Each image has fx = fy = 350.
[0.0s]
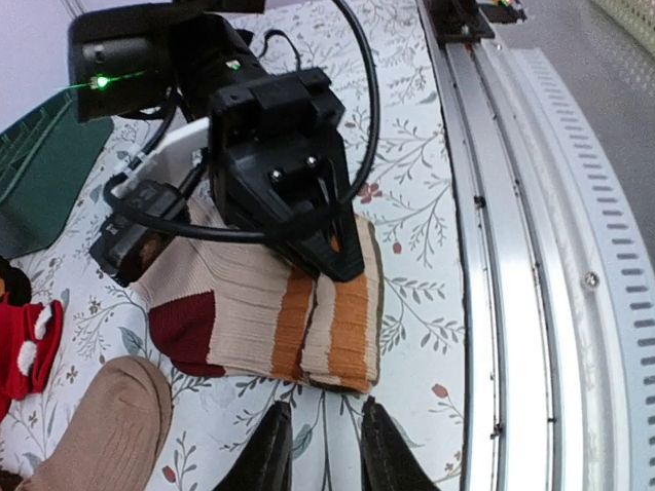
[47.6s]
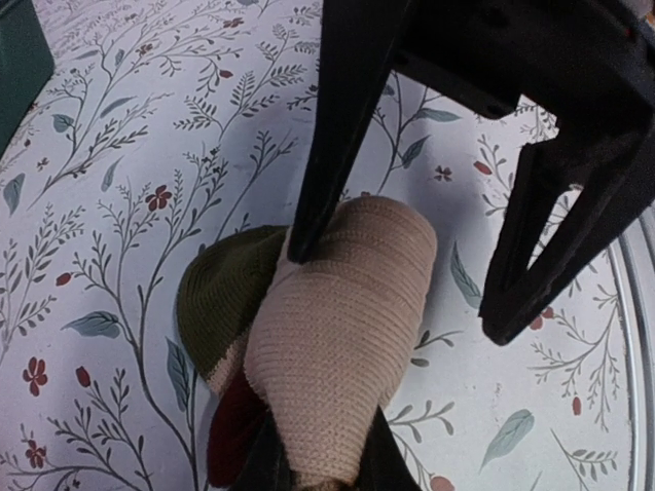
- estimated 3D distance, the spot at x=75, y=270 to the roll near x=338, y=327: 13.4cm
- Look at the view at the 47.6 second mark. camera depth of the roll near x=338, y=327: 8.2cm
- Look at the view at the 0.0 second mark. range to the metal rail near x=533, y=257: 18.1cm
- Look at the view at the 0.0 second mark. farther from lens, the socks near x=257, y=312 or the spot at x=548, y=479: The socks near x=257, y=312
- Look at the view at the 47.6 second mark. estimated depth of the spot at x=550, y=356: 12.6cm
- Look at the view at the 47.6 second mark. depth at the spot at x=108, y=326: 12.6cm
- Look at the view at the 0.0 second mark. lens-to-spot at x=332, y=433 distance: 15.6cm
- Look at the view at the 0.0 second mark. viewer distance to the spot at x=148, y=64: 16.4cm
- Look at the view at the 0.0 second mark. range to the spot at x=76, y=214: 31.5cm
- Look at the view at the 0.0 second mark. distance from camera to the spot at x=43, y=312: 21.3cm
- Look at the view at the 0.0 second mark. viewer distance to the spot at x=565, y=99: 24.6cm
